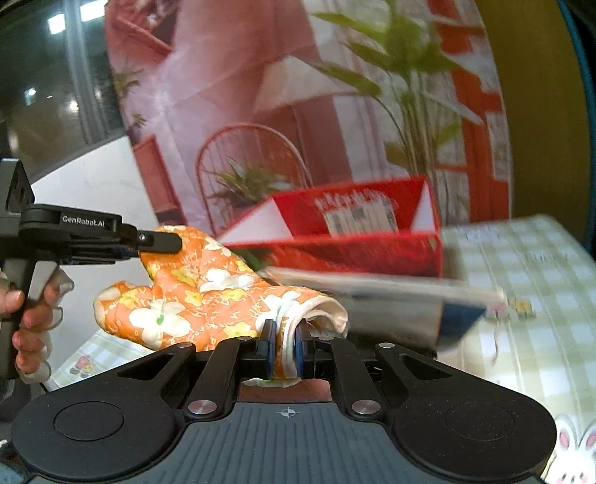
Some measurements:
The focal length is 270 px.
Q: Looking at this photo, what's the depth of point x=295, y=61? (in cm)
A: 55.0 centimetres
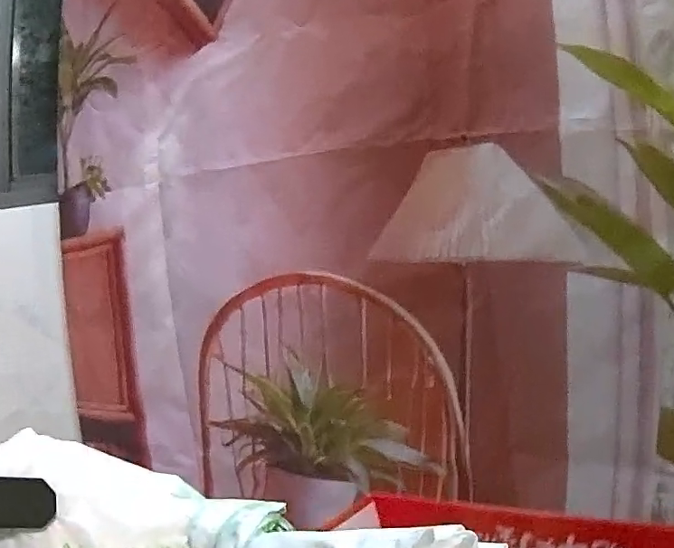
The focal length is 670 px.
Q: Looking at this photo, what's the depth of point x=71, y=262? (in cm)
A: 112.6 centimetres
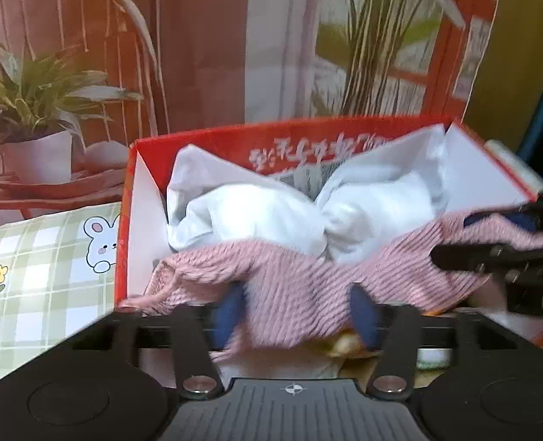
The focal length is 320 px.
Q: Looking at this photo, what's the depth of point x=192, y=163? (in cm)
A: 22.5 centimetres
